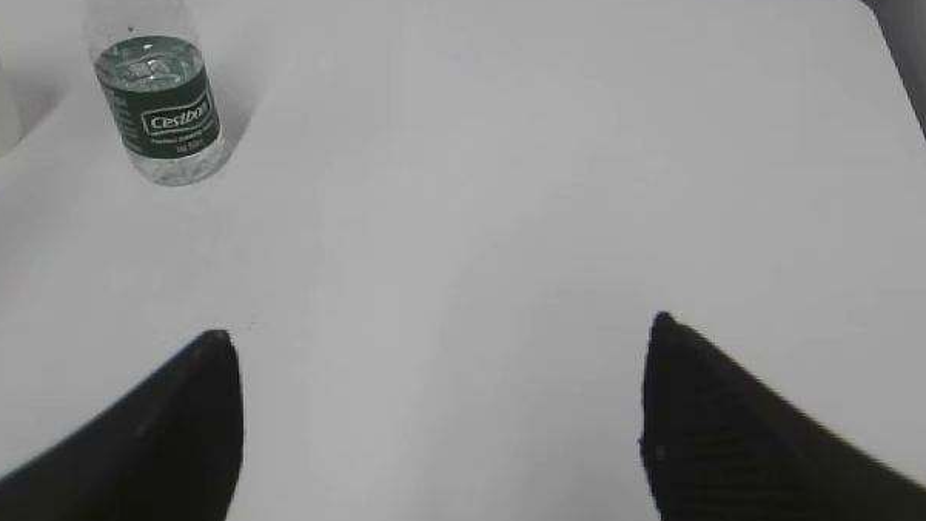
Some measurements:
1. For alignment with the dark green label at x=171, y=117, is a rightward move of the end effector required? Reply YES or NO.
NO.
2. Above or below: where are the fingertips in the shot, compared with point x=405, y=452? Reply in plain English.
The fingertips appear above point x=405, y=452 in the shot.
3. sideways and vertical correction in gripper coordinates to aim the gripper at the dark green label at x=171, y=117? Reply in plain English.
To line the gripper up with the dark green label at x=171, y=117 in its own frame, it should move 15.7 cm left and 5.9 cm down.
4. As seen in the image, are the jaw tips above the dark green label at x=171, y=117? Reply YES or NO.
NO.
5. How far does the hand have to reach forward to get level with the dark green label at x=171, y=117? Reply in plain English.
For the fingertips to be even with the dark green label at x=171, y=117, the arm must advance 34.4 cm.
